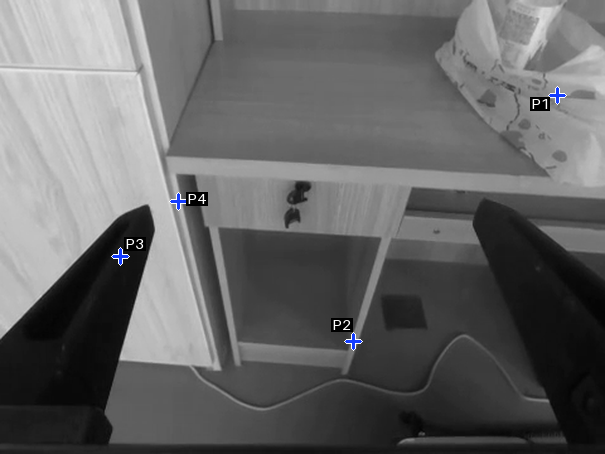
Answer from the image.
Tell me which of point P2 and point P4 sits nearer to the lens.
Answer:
point P4
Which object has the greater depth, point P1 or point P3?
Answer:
point P1
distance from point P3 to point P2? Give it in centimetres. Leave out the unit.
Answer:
79.8
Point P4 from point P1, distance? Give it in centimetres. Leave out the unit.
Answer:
46.3
